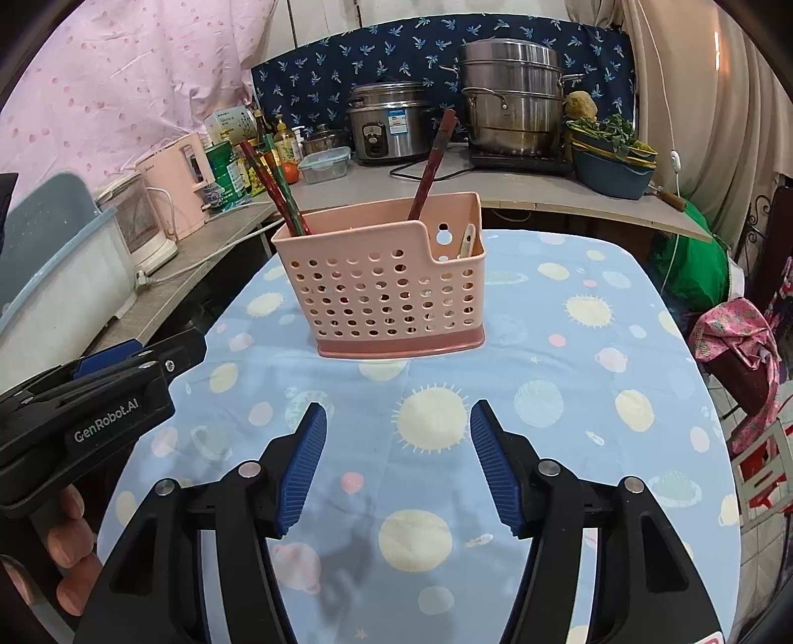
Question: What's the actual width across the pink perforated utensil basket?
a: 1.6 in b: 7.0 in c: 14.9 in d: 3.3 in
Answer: b: 7.0 in

